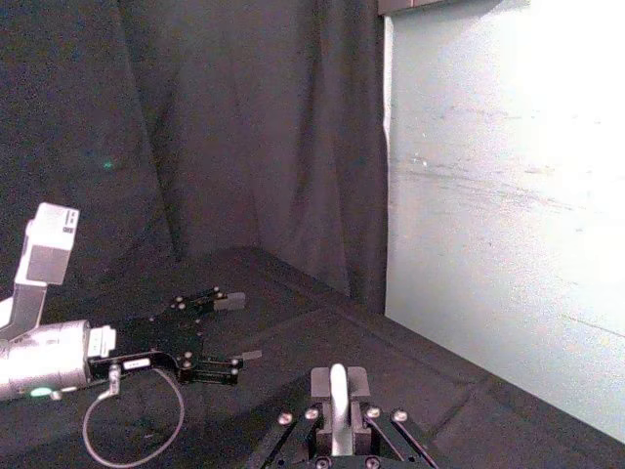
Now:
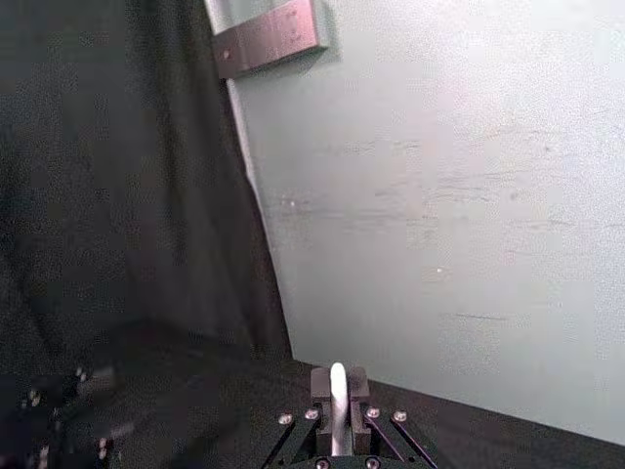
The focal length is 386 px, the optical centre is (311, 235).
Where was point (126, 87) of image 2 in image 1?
[284, 13]
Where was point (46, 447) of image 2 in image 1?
[190, 352]
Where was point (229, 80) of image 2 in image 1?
[388, 18]
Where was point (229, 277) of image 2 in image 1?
[342, 224]
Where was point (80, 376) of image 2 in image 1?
[217, 293]
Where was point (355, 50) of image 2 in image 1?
out of view
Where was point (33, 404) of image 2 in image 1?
[180, 307]
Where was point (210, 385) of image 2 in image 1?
[317, 327]
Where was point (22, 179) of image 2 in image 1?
[179, 94]
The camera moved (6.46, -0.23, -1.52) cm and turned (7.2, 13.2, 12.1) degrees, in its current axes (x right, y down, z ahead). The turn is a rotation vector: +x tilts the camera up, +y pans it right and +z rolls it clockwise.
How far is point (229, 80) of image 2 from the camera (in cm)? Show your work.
Match in image 1: (388, 18)
Lens distortion: small
Corrected for the turn = (388, 18) rotated by (-7.2, -13.2, -12.1) degrees = (258, 77)
Shift in x = 258 - 229 = 29 px
Pixels from centre = 258 - 311 = -53 px
Depth = (focal length × move right - pixels from centre × move ahead) / shift = (386 × 6.46 - (-53) × (-1.52)) / 29 = (2493.56 - 80.56) / 29 = 2413 / 29 = 83.2 cm
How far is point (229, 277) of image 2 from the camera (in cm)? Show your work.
Match in image 1: (342, 224)
Lens distortion: small
Corrected for the turn = (342, 224) rotated by (-7.2, -13.2, -12.1) degrees = (255, 276)
Shift in x = 255 - 229 = 26 px
Pixels from centre = 255 - 311 = -56 px
Depth = (focal length × move right - pixels from centre × move ahead) / shift = (386 × 6.46 - (-56) × (-1.52)) / 26 = (2493.56 - 85.12) / 26 = 2408.44 / 26 = 92.6 cm
